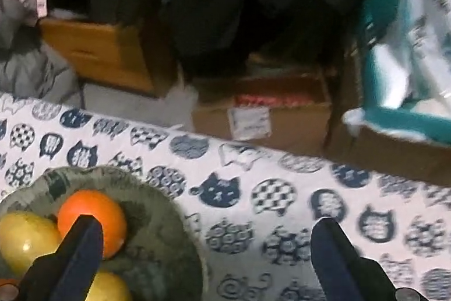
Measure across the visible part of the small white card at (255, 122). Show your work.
Real size ~ 8.0 cm
Edge pixels: (229, 124), (270, 122)
Size in pixels = sqrt((270 - 229)**2 + (124 - 122)**2) = 41 px
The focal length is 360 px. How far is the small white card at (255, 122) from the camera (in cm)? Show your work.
Depth = focal length * real size / size in pixels = 360 * 8.0 / 41 = 70.2 cm
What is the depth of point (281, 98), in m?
0.738
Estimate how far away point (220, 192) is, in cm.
33.6
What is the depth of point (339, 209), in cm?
29.9
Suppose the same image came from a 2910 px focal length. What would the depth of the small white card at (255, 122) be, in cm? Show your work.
Depth = focal length * real size / size in pixels = 2910 * 8.0 / 41 = 567.8 cm
